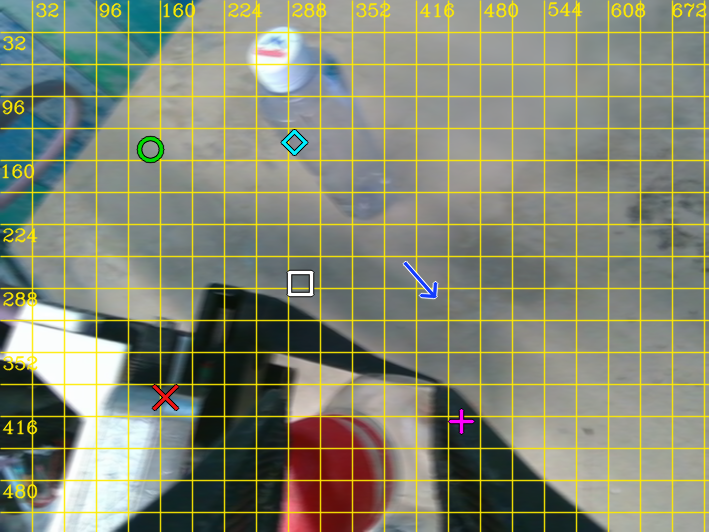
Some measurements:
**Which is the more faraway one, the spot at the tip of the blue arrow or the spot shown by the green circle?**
The spot shown by the green circle

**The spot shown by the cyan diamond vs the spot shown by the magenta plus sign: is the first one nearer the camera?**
No

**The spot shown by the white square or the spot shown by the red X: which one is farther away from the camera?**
The spot shown by the white square

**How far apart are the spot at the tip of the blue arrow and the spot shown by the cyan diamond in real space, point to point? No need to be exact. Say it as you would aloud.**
Six inches

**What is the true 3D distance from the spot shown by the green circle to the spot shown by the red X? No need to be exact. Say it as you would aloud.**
Nineteen inches

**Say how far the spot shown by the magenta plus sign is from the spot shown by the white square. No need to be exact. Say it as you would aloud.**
Thirteen inches

